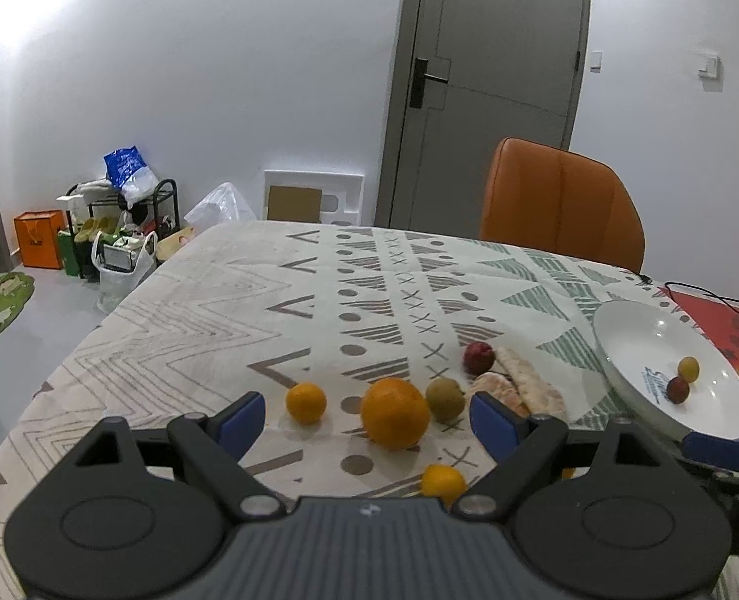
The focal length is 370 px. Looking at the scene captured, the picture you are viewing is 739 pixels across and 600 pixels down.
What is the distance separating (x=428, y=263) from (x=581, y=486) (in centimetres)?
38.7

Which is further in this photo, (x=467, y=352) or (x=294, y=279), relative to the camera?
(x=294, y=279)

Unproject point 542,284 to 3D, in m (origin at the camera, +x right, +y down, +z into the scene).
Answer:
(0.215, -0.021, 0.428)

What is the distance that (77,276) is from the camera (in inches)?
64.32

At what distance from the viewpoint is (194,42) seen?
1272 millimetres

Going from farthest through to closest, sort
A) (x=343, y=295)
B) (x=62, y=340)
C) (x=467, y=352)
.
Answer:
(x=62, y=340) → (x=343, y=295) → (x=467, y=352)

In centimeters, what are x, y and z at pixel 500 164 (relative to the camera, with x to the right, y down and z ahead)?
(26.7, -27.8, 69.3)

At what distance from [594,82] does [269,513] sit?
191.1cm

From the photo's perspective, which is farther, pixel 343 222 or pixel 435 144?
pixel 343 222

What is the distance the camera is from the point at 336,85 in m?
1.434

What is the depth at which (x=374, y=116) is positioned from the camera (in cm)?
151.1

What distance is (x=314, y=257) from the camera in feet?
1.392

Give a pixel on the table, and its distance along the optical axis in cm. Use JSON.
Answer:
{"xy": [183, 324], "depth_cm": 28.5}

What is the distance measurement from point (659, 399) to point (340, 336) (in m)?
0.302

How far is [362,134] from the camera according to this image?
1.553 meters

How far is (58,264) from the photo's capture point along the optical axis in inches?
65.02

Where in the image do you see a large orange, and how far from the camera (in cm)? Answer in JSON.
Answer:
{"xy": [395, 413], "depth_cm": 20.0}

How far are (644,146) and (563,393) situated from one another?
4.293 feet

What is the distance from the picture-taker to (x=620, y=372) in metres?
0.233
